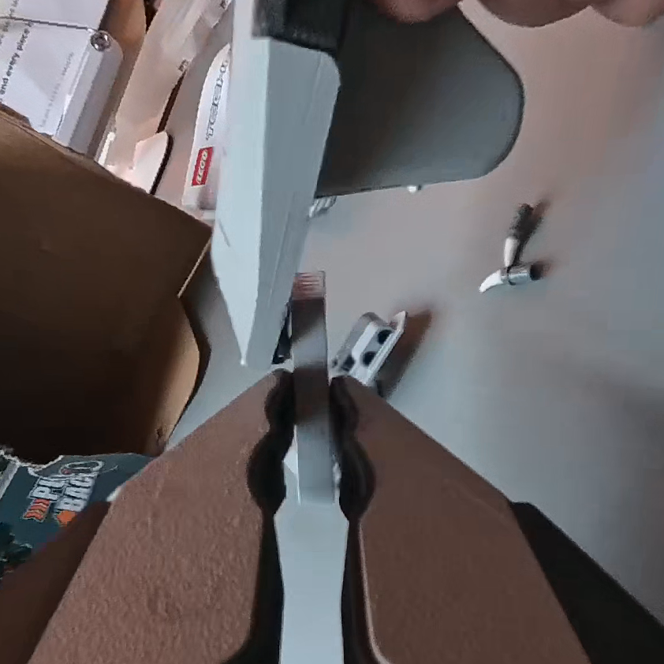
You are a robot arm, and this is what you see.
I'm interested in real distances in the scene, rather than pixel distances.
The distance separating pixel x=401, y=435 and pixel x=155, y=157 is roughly forty-five centimetres.
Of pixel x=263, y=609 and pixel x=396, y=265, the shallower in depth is pixel x=263, y=609.
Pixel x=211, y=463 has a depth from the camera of ten centimetres.
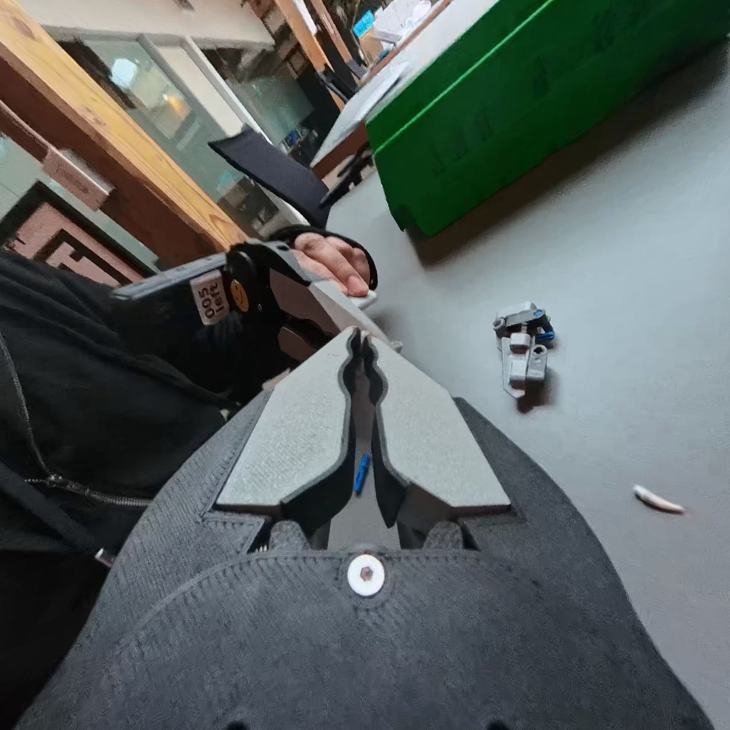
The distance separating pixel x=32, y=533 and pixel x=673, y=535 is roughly thirty-eight centimetres.
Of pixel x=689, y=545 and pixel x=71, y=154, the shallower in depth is pixel x=689, y=545.
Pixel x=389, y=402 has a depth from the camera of nine centimetres.
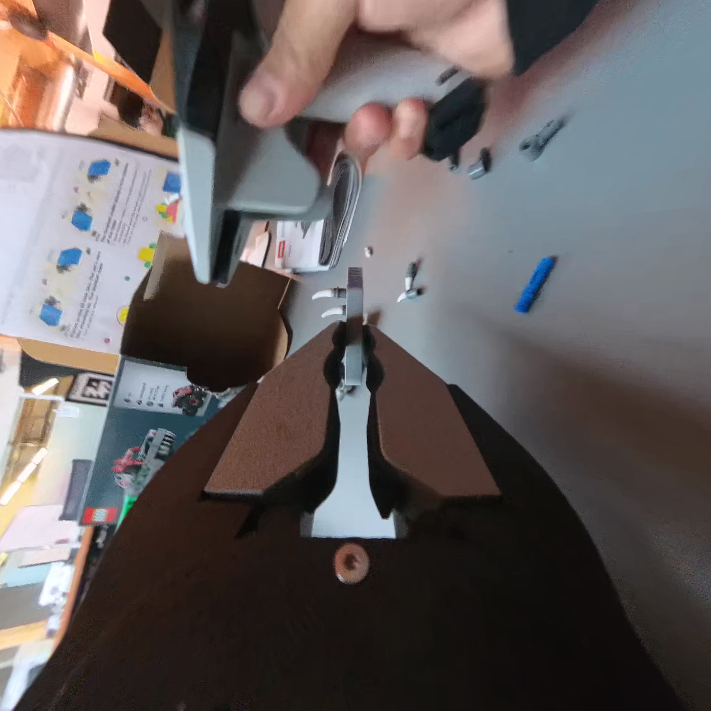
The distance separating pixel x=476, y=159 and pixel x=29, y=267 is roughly fifty-four centimetres.
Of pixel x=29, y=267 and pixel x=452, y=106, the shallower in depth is pixel x=452, y=106.
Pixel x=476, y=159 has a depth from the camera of seventeen centimetres.
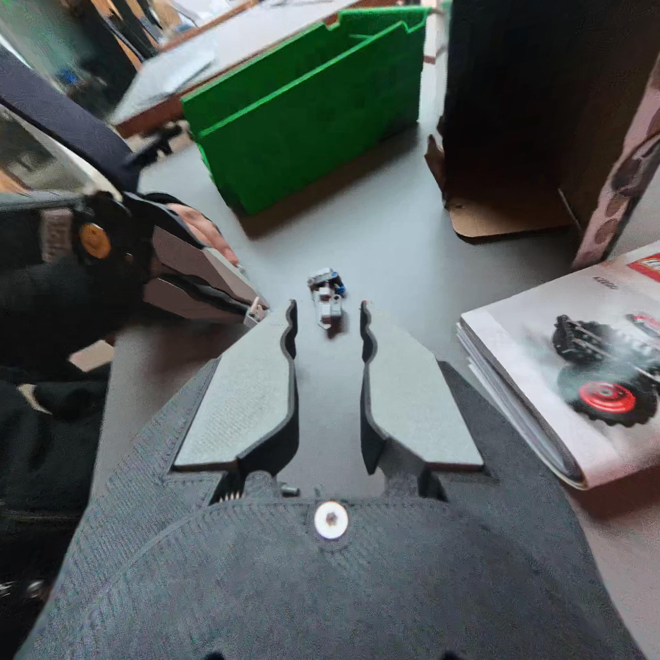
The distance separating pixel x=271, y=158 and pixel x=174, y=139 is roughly eighty-five centimetres.
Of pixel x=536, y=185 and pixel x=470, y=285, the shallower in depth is pixel x=470, y=285.
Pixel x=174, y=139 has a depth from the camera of ninety-one centimetres.
